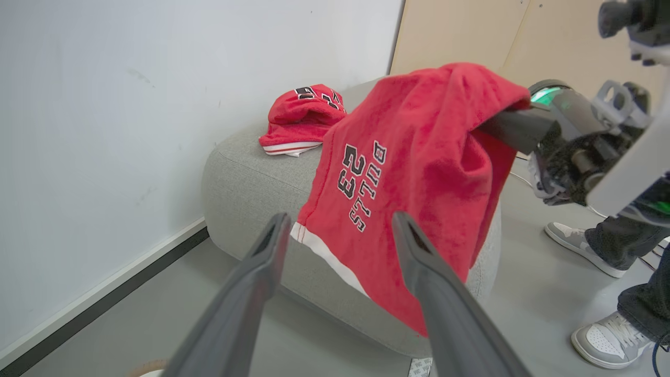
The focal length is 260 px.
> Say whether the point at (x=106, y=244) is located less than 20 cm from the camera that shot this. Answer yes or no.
No.
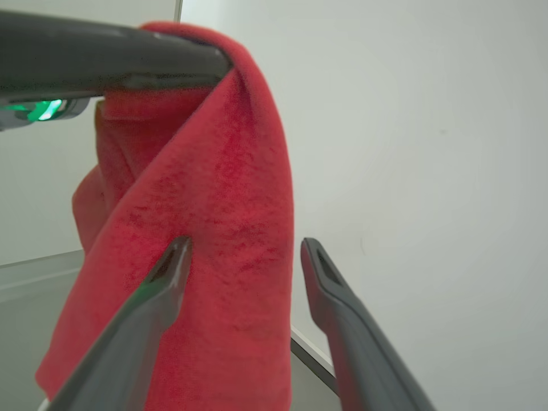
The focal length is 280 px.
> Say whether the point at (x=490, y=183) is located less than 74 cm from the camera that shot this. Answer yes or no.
Yes.
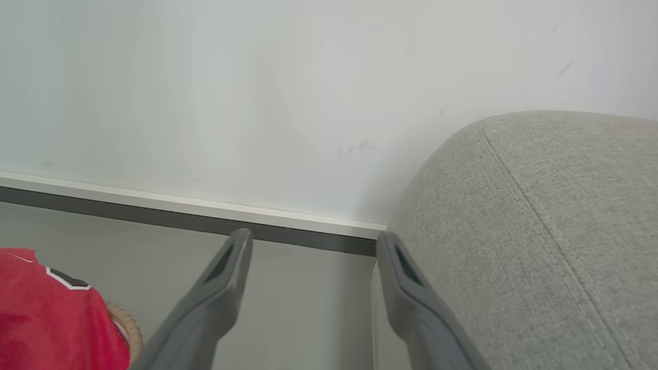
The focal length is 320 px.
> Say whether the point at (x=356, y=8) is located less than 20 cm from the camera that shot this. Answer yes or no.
No.
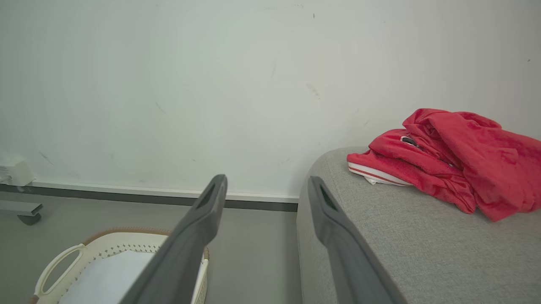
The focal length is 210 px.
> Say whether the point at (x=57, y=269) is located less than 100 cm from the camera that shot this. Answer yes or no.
Yes.
